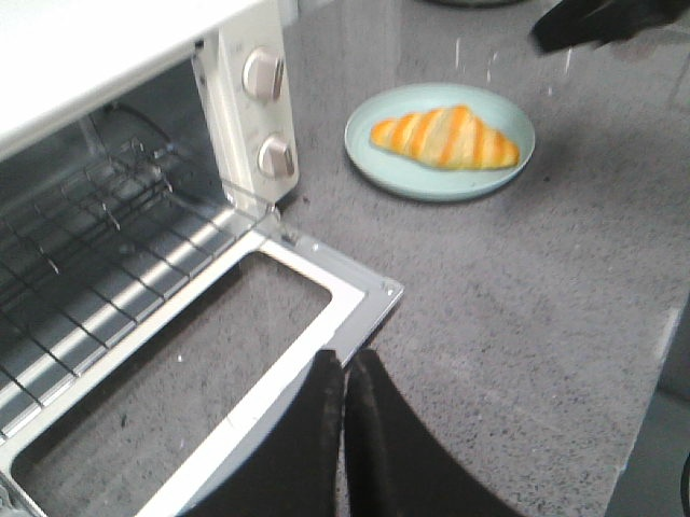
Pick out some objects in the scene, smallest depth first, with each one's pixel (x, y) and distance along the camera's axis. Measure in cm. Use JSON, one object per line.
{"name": "white toaster oven", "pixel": [156, 64], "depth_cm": 33.2}
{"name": "croissant", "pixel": [442, 138], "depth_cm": 54.2}
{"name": "light blue plate", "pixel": [405, 178], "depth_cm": 54.9}

